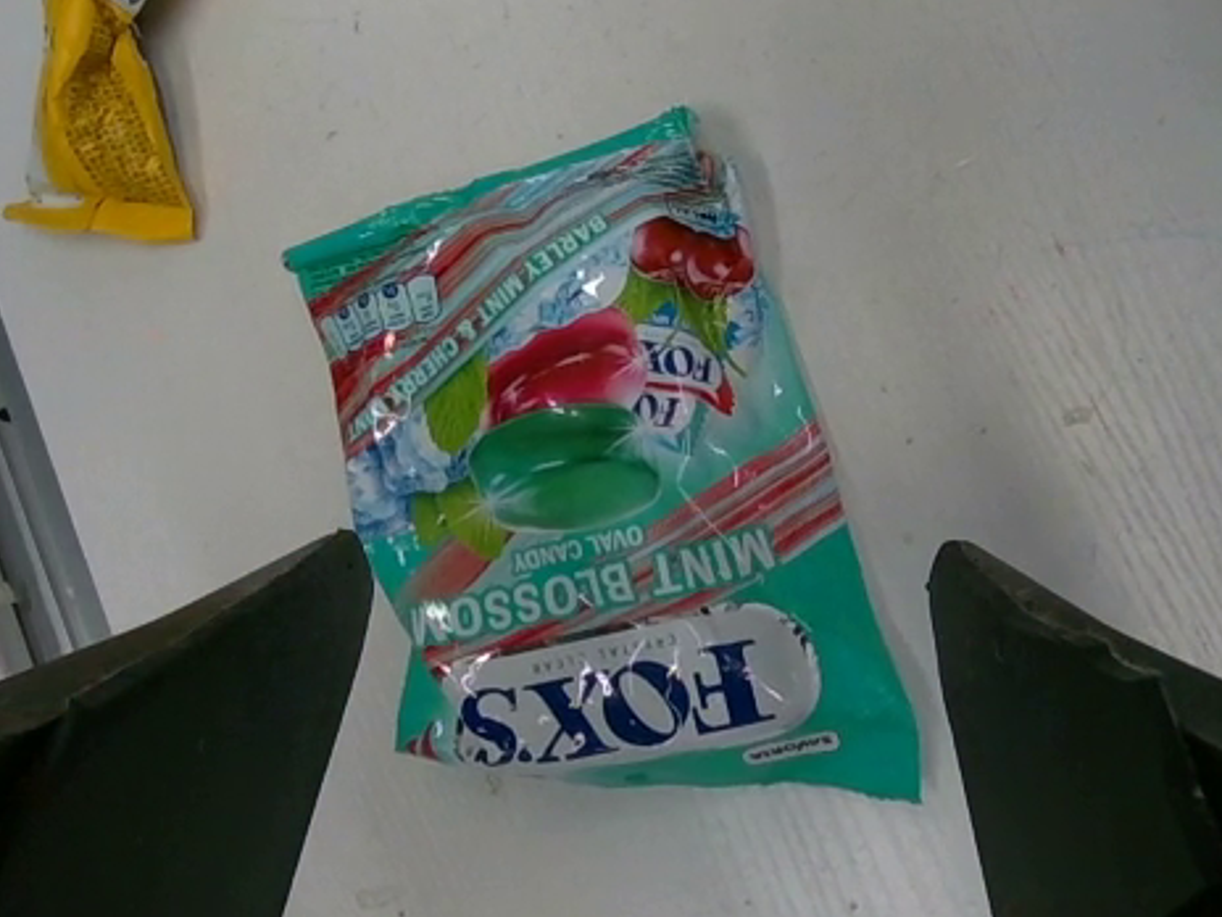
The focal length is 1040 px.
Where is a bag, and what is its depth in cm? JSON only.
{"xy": [599, 507], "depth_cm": 24.9}
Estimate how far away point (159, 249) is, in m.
0.315
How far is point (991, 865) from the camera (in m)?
0.122
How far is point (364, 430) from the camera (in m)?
0.271
